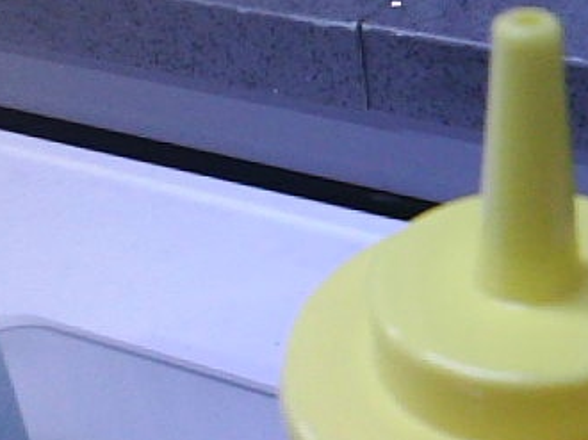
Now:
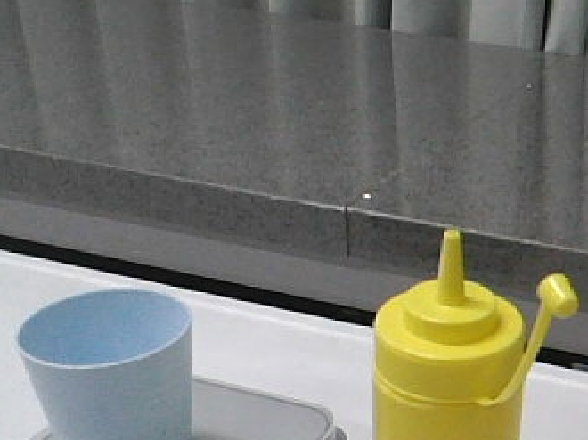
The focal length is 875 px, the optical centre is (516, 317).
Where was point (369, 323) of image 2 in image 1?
[412, 215]
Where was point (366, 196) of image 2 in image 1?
[394, 5]
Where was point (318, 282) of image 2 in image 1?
[328, 151]
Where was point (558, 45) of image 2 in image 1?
out of view
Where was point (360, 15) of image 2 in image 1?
out of view
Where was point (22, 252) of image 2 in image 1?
out of view
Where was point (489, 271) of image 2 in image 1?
out of view
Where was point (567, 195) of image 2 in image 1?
out of view
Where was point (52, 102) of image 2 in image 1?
out of view
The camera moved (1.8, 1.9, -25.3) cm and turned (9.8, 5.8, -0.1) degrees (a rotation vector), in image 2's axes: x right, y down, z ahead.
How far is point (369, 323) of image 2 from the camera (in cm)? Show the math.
Match in image 1: (412, 215)
Lens distortion: small
Corrected for the turn = (412, 215) rotated by (-9.8, -5.8, 0.1) degrees = (321, 365)
Parallax in x = 321 - 369 = -48 px
Pixels from centre = 321 - 516 = -195 px
Depth = (focal length · move right - pixels from centre · move ahead) / parallax = (875 · 1.8 - (-195) · (-25.3)) / (-48) = (1575 - 4933.5) / (-48) = -3358.5 / (-48) = 70.0 cm
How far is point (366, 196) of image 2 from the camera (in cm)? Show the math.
Match in image 1: (394, 5)
Lens distortion: small
Corrected for the turn = (394, 5) rotated by (-9.8, -5.8, 0.1) degrees = (310, 161)
Parallax in x = 310 - 366 = -56 px
Pixels from centre = 310 - 516 = -206 px
Depth = (focal length · move right - pixels from centre · move ahead) / parallax = (875 · 1.8 - (-206) · (-25.3)) / (-56) = (1575 - 5211.8) / (-56) = -3636.8 / (-56) = 64.9 cm
